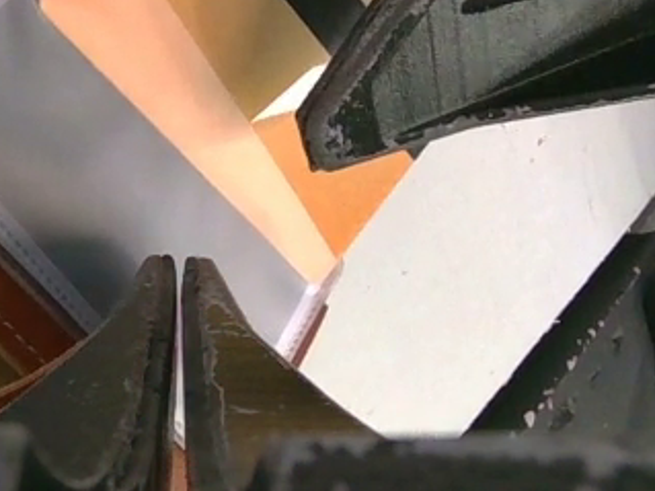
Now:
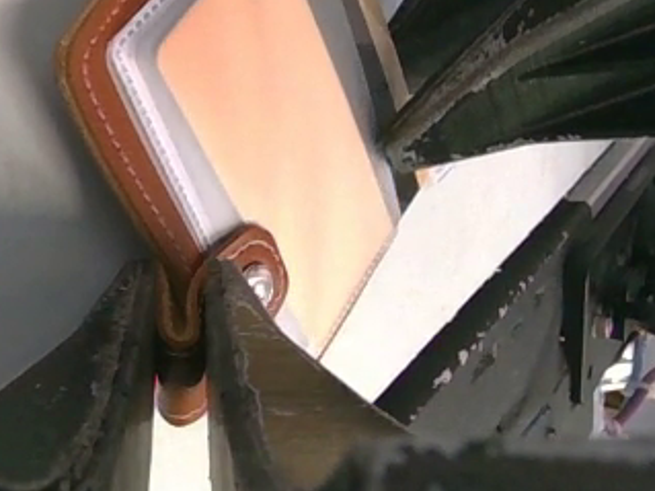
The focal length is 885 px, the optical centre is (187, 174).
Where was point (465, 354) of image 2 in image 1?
[531, 415]
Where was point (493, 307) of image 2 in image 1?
[559, 360]
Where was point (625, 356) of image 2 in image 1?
out of view
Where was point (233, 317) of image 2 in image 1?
on the gripper
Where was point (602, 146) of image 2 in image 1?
out of view
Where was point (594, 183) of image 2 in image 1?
out of view
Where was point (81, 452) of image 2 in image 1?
on the gripper
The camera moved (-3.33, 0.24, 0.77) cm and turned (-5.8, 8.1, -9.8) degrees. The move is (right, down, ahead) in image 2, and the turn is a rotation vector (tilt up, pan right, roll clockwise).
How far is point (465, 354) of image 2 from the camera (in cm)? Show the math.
Match in image 1: (531, 415)
Lens distortion: small
Without the rotation = (531, 415) rotated by (5.8, -8.1, 9.8) degrees = (353, 355)
Shift in x = 353 - 465 = -112 px
Pixels from centre = 353 - 187 = 166 px
Depth = (focal length · move right - pixels from centre · move ahead) / shift = (885 · (-3.33) - 166 · 0.77) / (-112) = (-2947.05 - 127.82) / (-112) = -3074.87 / (-112) = 27.5 cm
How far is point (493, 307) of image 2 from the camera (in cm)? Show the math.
Match in image 1: (559, 360)
Lens distortion: small
Without the rotation = (559, 360) rotated by (5.8, -8.1, 9.8) degrees = (388, 308)
Shift in x = 388 - 493 = -105 px
Pixels from centre = 388 - 187 = 201 px
Depth = (focal length · move right - pixels from centre · move ahead) / shift = (885 · (-3.33) - 201 · 0.77) / (-105) = (-2947.05 - 154.77) / (-105) = -3101.82 / (-105) = 29.5 cm
